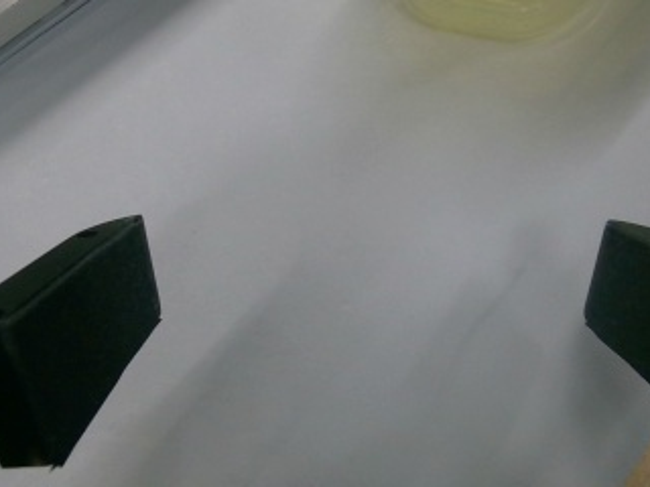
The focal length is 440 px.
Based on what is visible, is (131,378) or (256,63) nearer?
(131,378)

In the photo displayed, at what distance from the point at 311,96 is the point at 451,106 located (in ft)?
0.16

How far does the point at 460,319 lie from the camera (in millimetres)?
114

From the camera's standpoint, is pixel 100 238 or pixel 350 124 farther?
pixel 350 124

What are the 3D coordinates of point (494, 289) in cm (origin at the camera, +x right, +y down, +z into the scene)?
(4.5, 1.2, 11.6)

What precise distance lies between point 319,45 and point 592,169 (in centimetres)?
10.2

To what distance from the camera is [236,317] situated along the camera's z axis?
0.12 meters

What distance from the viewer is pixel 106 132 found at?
15.9 centimetres

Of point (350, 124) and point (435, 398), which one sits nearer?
point (435, 398)

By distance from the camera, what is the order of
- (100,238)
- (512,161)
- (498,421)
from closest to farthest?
1. (100,238)
2. (498,421)
3. (512,161)

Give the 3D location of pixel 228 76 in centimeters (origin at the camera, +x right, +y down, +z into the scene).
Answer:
(-3.5, -6.1, 16.2)

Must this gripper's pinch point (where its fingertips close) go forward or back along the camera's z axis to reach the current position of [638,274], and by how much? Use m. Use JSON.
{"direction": "back", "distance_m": 0.036}

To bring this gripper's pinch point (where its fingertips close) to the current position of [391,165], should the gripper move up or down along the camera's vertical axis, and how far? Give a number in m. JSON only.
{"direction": "up", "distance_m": 0.026}

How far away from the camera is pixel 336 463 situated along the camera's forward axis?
0.10 m

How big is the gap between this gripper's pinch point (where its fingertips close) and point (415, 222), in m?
0.02

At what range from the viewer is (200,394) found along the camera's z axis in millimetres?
116

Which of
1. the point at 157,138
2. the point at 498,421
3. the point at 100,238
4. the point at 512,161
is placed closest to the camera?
the point at 100,238

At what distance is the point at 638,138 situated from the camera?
12.7 cm

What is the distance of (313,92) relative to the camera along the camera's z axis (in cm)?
15.3

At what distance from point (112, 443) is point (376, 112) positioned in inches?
4.83

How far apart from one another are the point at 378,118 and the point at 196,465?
0.11 m

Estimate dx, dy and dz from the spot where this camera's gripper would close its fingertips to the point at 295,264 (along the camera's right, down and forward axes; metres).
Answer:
(-0.022, 0.004, 0.016)

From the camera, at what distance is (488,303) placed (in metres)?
0.11

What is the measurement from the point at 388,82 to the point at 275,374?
4.02 inches

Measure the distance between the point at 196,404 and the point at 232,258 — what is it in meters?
0.04

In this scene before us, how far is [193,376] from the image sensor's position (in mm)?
118

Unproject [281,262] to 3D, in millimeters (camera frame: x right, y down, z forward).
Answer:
(-12, 6, 128)
